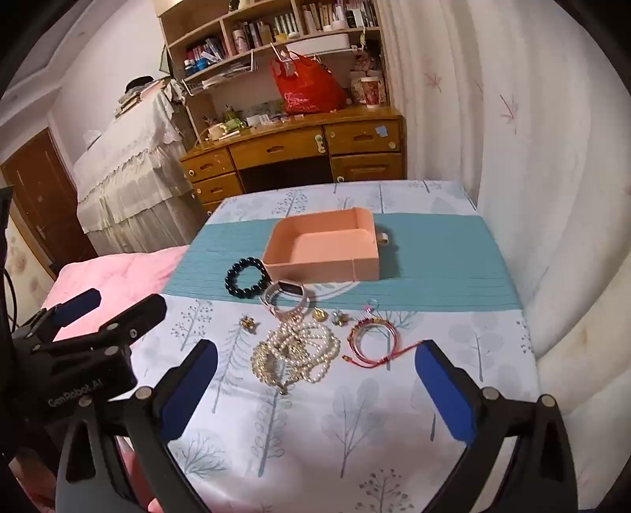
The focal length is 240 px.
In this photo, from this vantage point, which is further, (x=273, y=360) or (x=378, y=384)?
(x=273, y=360)

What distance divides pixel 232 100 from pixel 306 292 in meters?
1.606

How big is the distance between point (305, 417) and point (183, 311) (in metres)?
0.293

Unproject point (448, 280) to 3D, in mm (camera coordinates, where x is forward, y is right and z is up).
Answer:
(325, 198, -13)

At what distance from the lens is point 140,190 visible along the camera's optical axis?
115.6 centimetres

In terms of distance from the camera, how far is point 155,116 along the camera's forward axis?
38.36 inches

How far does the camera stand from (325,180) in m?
1.216

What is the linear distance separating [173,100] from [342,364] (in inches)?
63.39

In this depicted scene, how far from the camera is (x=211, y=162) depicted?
3.653 ft

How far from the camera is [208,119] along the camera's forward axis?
3.992ft

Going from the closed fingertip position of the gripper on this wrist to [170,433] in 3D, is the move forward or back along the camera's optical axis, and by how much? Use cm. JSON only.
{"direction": "back", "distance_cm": 7.1}

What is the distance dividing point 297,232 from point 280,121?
0.921 metres

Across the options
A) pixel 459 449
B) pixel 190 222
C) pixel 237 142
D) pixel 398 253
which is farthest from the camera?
pixel 190 222

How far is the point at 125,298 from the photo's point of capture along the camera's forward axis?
655 millimetres

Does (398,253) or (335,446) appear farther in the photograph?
(398,253)

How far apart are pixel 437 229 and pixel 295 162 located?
2.994ft

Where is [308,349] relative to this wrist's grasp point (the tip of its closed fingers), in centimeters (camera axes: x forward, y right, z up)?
(17.2, -1.1, -6.4)

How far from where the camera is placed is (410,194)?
49.6 centimetres

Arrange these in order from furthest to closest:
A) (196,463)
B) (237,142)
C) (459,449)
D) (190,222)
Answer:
1. (190,222)
2. (237,142)
3. (196,463)
4. (459,449)

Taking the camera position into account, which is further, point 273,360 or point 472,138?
point 472,138

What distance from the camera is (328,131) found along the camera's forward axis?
942 millimetres

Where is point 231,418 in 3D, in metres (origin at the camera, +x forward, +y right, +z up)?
(0.249, -0.107, -0.185)

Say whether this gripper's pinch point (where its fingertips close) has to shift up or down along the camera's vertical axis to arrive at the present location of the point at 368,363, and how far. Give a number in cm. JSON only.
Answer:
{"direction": "down", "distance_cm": 7.2}

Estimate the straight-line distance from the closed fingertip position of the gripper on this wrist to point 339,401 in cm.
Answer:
16.3

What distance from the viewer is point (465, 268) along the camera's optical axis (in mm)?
331

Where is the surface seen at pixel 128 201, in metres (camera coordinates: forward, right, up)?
(1.218, -1.279, 0.476)

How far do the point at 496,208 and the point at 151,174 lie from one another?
155.9 centimetres
